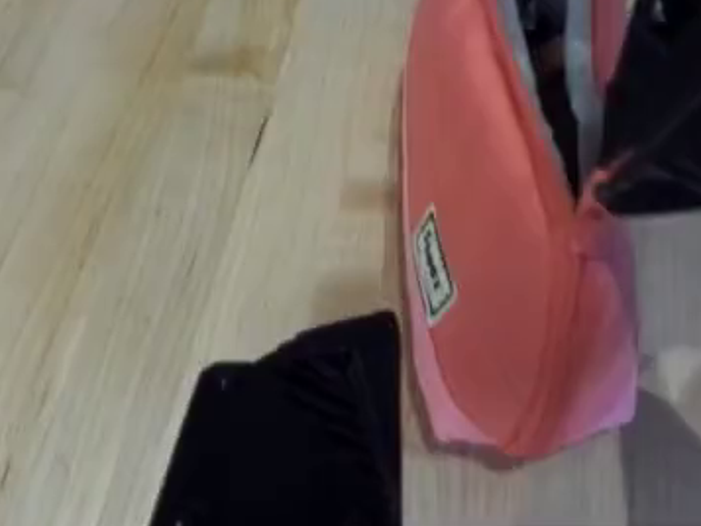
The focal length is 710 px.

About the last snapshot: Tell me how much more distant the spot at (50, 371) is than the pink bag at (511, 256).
3.3 inches

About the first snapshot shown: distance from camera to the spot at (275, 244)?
12.5 inches

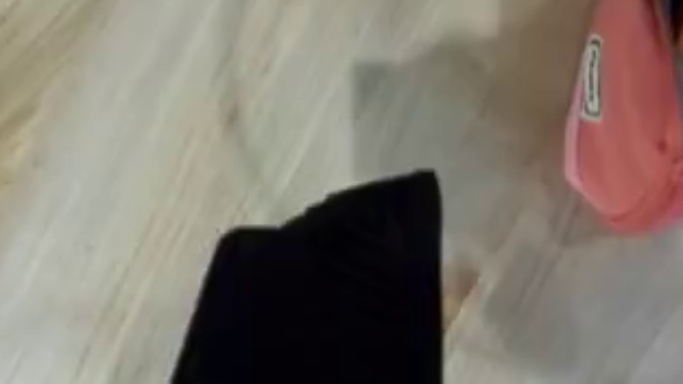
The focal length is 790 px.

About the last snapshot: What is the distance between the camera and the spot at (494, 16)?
14.5 inches

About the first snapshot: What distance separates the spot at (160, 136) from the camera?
13.7 inches

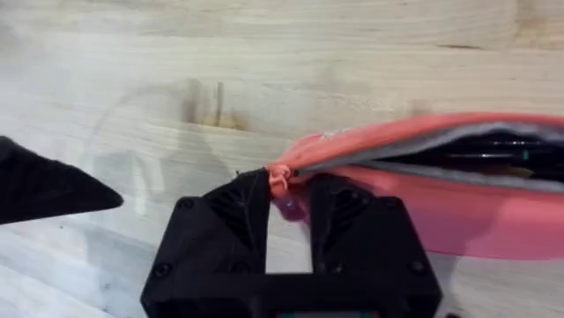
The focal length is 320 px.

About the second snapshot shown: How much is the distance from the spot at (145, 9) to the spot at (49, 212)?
4.5 inches

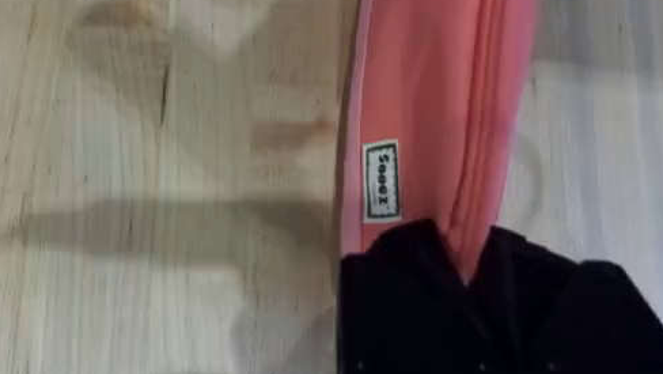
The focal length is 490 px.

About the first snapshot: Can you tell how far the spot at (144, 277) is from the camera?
12.4 inches

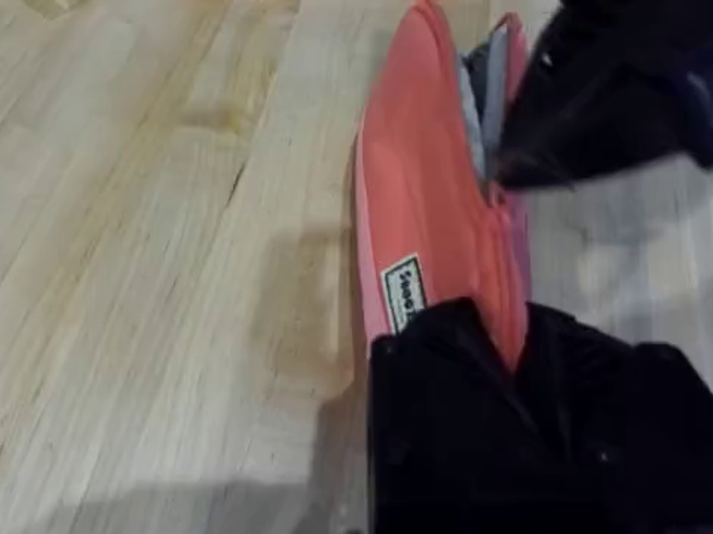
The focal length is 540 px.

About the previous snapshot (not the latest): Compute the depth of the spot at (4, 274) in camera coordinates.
8.9 inches

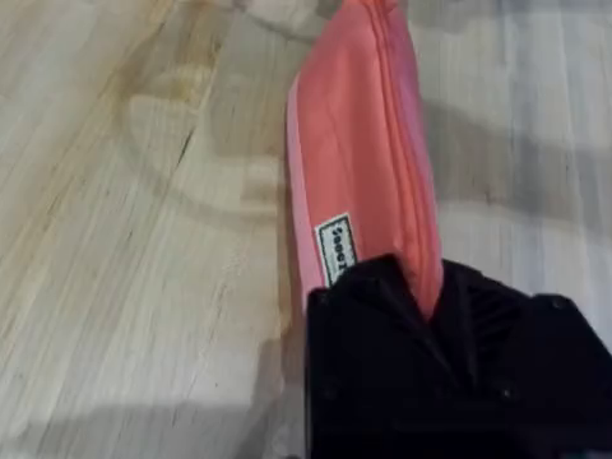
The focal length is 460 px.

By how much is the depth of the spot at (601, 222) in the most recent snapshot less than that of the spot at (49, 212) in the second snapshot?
3.5 inches

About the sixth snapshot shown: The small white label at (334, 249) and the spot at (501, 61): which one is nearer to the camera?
The small white label at (334, 249)

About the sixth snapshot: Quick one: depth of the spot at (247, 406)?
9.5 inches

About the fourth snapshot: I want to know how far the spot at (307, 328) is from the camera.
9.8 inches

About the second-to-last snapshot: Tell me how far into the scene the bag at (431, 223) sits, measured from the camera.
8.3 inches

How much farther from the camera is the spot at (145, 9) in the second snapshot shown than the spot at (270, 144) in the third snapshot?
3.5 inches

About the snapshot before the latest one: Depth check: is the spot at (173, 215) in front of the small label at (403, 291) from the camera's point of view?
No

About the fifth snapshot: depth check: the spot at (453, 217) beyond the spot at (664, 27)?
Yes

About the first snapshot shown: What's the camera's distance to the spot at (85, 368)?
11.7 inches

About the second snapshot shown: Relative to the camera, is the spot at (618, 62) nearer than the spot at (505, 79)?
Yes

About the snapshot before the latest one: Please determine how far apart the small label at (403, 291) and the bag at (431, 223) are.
1.2 inches

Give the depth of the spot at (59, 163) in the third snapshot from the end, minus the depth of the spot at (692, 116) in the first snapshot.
4.1 inches

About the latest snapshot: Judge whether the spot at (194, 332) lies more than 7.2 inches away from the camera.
Yes

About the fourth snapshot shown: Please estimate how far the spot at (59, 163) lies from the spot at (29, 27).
2.8 inches

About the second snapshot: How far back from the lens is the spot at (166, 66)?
15.8 inches

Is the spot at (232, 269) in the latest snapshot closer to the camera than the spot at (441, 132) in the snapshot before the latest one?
No

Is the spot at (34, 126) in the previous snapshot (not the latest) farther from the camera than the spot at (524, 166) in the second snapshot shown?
No

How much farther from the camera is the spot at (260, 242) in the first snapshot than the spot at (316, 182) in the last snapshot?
3.5 inches

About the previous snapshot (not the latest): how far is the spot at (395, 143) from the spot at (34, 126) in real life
8.6 inches

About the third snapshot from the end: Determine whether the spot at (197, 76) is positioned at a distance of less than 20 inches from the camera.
Yes

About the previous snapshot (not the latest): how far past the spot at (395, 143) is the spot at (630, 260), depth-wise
3.7 inches

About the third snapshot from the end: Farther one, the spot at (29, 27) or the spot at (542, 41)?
The spot at (542, 41)

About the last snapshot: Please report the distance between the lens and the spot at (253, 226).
11.3 inches

